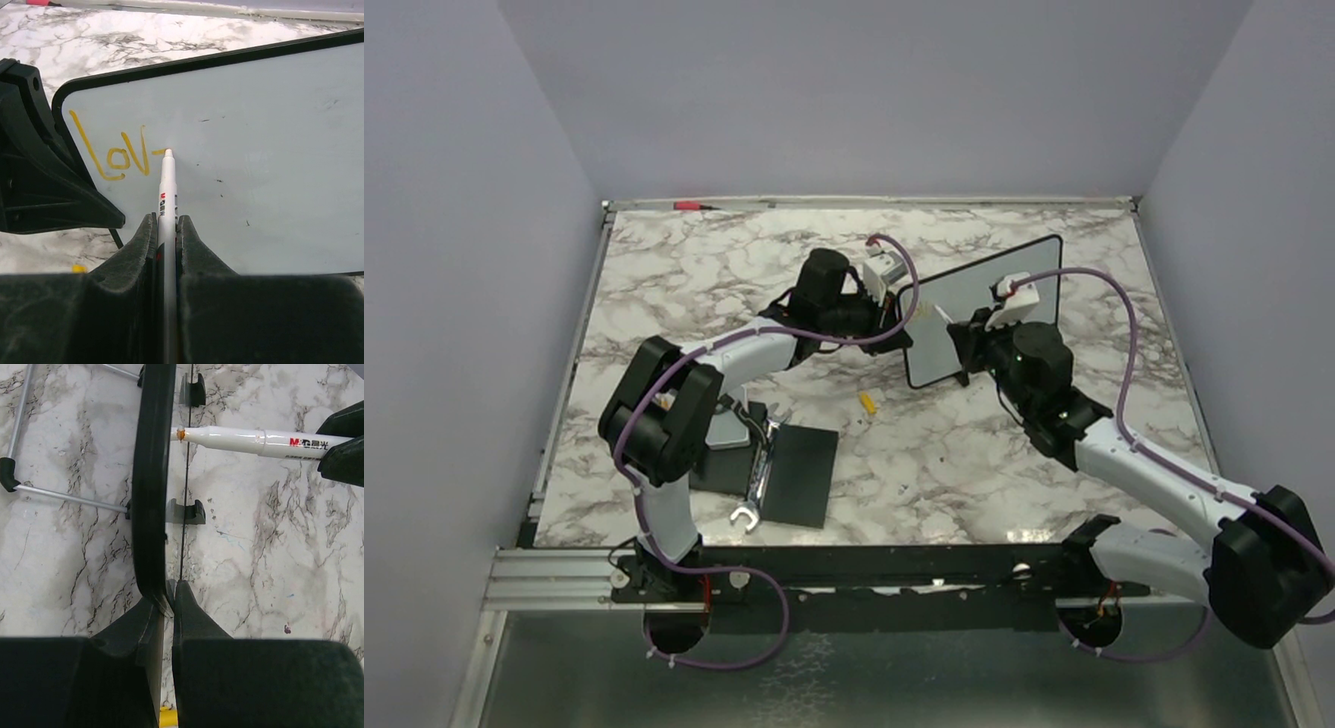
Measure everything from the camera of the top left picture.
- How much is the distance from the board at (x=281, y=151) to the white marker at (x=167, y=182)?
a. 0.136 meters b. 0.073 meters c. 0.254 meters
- b.
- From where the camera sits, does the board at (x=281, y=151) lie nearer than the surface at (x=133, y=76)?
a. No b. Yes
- a.
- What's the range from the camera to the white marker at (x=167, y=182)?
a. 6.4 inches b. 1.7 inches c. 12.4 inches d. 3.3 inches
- a.
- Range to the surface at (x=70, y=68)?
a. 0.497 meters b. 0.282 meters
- a.
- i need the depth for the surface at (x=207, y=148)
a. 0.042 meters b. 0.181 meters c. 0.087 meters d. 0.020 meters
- b.
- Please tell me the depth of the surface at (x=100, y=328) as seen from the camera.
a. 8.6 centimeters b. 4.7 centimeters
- b.
